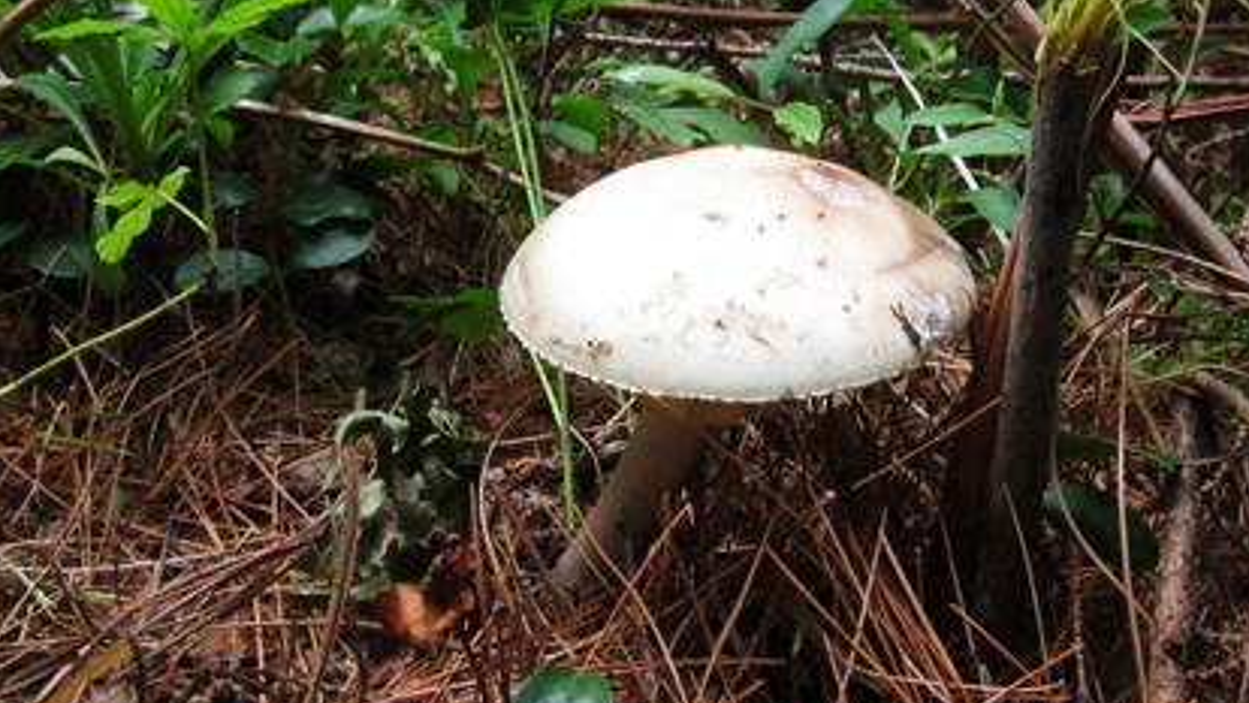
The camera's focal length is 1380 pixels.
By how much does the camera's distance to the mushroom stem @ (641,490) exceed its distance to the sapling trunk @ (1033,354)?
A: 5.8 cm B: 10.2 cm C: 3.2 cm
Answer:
A: 5.8 cm
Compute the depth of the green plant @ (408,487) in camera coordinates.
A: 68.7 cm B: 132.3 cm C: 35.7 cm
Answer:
C: 35.7 cm
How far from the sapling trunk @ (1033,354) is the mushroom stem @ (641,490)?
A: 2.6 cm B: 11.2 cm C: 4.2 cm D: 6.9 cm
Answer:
B: 11.2 cm
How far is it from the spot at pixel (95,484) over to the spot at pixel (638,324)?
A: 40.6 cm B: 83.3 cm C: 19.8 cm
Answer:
C: 19.8 cm
